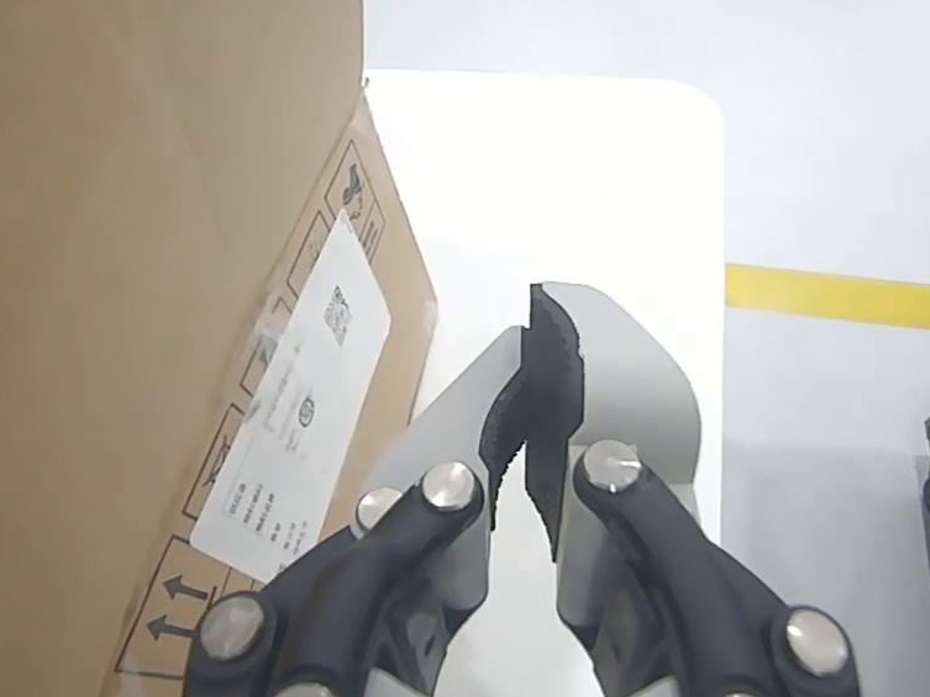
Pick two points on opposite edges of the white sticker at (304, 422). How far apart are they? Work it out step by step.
Physical size ≈ 12.8 cm
Edge pixels: (238, 569), (372, 275)
Size in the image = √((372 - 238)² + (569 - 275)²) = 323 px
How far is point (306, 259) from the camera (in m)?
0.208
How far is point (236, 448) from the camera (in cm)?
17.8
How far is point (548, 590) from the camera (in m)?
0.280
